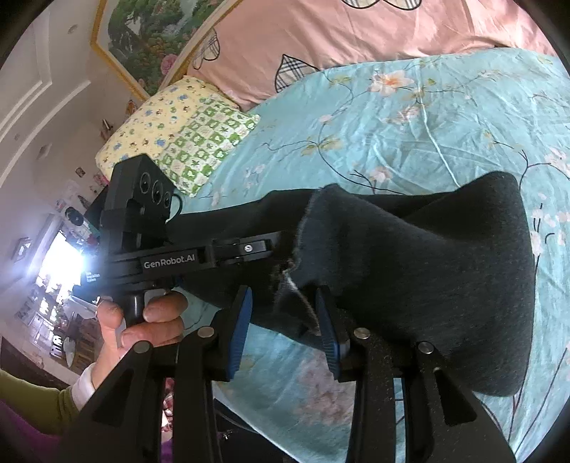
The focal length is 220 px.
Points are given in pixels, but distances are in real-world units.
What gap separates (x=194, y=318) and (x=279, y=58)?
67.2 cm

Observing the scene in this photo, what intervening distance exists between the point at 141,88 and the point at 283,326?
5.897ft

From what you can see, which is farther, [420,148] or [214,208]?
[214,208]

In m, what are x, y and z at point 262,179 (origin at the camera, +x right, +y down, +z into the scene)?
(-0.036, -0.098, 0.384)

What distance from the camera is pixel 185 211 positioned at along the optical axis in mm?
545

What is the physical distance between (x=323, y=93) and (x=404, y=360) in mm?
563

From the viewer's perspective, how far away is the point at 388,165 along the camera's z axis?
0.224m

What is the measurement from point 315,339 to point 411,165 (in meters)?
0.195

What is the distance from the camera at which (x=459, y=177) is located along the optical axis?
14.3cm

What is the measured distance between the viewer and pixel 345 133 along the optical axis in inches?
12.63

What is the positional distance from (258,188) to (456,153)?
30.5 centimetres

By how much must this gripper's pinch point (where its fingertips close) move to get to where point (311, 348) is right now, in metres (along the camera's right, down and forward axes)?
(0.021, 0.053, 0.025)

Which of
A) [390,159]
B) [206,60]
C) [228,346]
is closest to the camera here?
[228,346]

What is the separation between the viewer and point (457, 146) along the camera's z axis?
0.162m

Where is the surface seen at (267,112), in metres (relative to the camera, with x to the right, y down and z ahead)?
(-0.048, -0.377, 0.606)

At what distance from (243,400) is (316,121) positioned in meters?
0.461

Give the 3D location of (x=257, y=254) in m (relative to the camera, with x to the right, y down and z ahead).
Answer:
(-0.019, 0.015, 0.159)

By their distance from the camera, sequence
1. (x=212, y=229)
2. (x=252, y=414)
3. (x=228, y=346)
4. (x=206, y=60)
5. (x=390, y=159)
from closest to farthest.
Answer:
(x=228, y=346)
(x=252, y=414)
(x=390, y=159)
(x=212, y=229)
(x=206, y=60)

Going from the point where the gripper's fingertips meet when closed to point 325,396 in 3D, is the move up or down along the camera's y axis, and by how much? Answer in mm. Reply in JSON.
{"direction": "down", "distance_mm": 71}

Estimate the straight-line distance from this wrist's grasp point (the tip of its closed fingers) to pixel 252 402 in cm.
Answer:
10.3

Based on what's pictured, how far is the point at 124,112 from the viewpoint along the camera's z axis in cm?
141.8

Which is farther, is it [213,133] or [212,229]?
[213,133]

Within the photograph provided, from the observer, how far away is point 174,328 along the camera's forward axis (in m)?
0.147

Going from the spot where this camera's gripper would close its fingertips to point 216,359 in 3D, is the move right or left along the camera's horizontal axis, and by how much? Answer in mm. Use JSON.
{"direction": "left", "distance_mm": 25}

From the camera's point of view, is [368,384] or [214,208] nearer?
[368,384]

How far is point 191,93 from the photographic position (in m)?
0.643

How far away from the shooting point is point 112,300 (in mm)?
126
